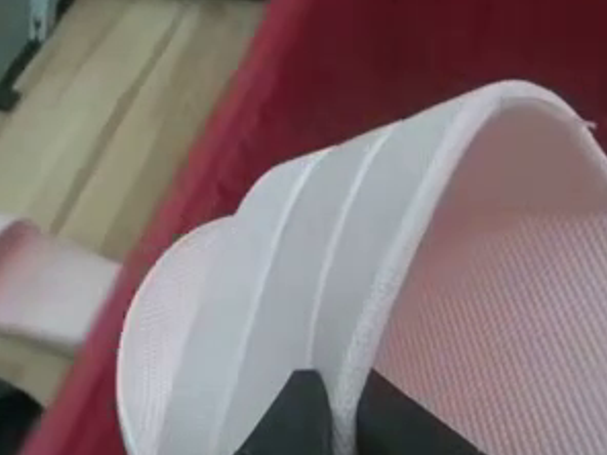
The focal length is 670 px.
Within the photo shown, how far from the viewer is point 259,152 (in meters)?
0.41

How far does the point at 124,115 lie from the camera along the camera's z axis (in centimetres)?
69.8

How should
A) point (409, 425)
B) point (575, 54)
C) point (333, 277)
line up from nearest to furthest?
point (409, 425)
point (333, 277)
point (575, 54)

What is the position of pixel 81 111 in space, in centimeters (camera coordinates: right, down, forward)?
(-23.4, -12.0, 70.3)

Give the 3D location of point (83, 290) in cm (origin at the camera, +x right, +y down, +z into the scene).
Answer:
(-18.8, 5.4, 56.0)

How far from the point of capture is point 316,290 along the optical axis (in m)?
0.11

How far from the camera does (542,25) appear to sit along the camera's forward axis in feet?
1.57

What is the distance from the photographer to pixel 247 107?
40.4 cm

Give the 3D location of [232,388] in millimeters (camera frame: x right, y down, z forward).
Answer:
(-13, 30, 121)

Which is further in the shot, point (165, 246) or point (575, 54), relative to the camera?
point (575, 54)

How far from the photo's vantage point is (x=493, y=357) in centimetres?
15.1

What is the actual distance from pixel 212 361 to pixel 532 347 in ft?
0.24

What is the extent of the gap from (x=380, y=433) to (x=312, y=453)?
11mm

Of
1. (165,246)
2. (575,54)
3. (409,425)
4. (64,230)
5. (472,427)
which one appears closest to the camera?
(409,425)

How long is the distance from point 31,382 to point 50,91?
34.8 cm

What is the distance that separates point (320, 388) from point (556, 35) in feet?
1.47

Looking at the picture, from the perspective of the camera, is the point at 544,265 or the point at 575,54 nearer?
the point at 544,265

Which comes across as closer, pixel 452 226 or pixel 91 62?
pixel 452 226

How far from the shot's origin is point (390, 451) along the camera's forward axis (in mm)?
74

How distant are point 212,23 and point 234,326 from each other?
711mm

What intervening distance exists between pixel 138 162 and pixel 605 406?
1.860ft

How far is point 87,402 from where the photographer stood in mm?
289

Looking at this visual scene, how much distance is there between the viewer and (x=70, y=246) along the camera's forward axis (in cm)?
58.9
